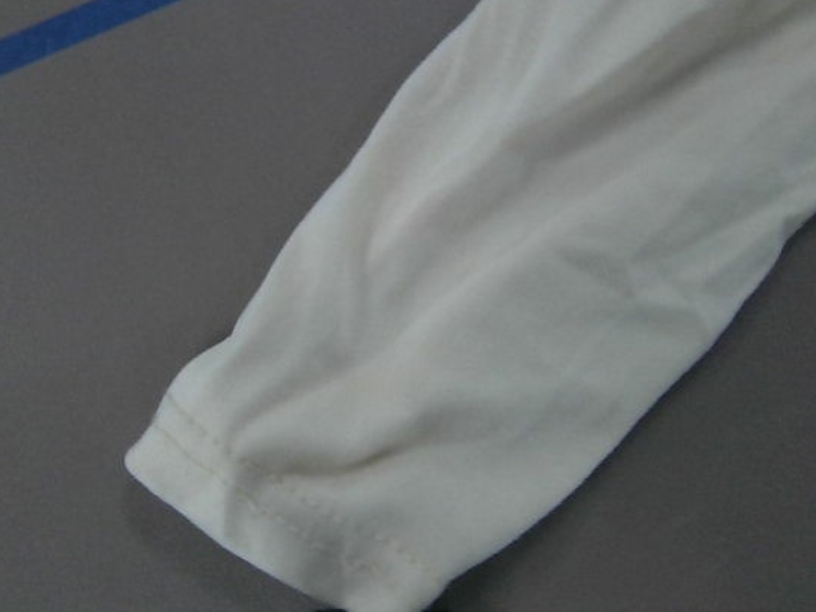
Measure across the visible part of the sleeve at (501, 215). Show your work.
Physical span ≈ 9.2 cm
Endpoints: (380, 121), (691, 363)
Span in the image = √((691 - 380)² + (363 - 121)²) = 394 px
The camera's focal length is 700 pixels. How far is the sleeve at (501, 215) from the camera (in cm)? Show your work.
Distance from the camera = focal length × physical span / span in the image = 700 × 9.2 / 394 = 16.3 cm
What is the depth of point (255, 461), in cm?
15.4
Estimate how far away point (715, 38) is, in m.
0.17
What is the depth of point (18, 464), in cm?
16.8
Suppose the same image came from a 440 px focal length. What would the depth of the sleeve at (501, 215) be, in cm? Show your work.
Distance from the camera = focal length × physical span / span in the image = 440 × 9.2 / 394 = 10.3 cm
